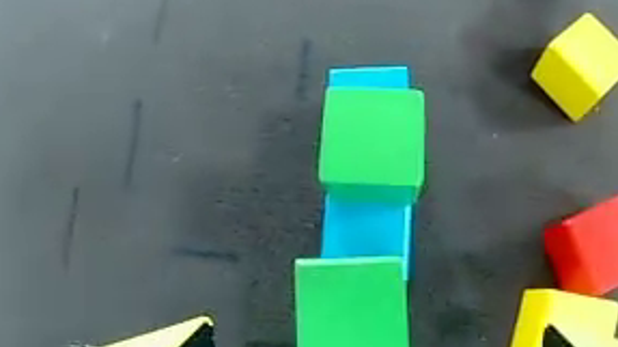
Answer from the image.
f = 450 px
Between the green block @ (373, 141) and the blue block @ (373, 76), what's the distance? 4.7 cm.
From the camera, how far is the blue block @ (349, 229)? 15.5 cm.
